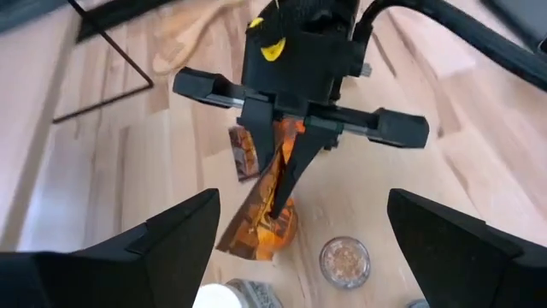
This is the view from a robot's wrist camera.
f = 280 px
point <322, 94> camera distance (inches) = 6.1
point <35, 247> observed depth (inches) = 14.5
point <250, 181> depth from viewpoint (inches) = 12.9
